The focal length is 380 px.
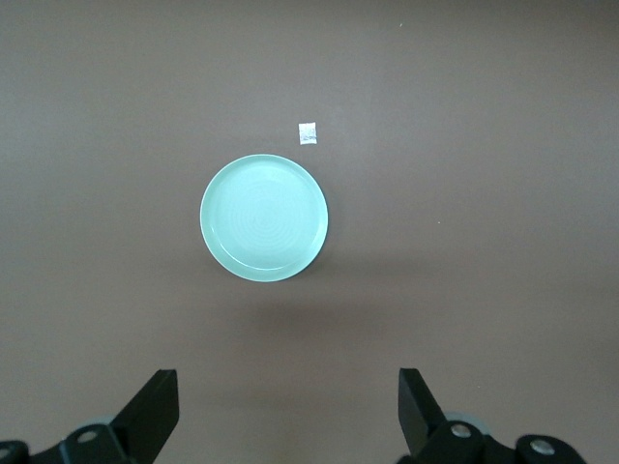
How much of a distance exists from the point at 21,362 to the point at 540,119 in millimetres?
872

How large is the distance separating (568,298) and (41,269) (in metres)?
0.81

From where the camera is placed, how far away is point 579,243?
1.802 ft

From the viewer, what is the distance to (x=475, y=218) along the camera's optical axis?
0.55 metres

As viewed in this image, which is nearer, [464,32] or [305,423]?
[464,32]

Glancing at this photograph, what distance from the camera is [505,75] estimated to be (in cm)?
51.8

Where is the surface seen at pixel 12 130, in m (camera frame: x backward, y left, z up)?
(-0.543, 0.439, 0.155)

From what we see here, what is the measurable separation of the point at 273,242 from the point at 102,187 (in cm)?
26.7

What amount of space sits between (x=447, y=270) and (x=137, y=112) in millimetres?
508

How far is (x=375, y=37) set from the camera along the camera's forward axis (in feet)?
1.69

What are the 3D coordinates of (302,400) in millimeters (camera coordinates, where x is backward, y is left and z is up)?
(-594, 16, -262)

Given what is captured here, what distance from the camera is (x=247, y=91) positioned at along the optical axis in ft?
1.74

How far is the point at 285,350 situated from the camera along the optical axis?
1.912 ft

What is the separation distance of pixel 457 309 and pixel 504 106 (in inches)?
11.87

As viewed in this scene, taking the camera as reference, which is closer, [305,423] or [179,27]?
[179,27]

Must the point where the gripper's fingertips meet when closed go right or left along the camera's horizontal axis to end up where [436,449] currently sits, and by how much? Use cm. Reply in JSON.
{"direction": "right", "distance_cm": 4.3}

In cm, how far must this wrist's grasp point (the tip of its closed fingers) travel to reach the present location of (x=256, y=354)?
44.5

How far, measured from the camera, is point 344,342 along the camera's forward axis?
57.9cm

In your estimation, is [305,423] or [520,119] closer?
[520,119]

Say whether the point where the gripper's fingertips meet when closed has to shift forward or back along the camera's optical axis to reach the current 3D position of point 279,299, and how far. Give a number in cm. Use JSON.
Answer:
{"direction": "forward", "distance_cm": 40.8}

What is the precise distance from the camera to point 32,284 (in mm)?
576

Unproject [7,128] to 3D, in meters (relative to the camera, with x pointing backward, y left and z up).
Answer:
(-0.543, 0.445, 0.158)

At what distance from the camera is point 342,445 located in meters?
0.60

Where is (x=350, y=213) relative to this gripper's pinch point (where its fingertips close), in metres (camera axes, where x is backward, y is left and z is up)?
(-0.387, -0.066, 0.096)

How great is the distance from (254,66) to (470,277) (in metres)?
0.44
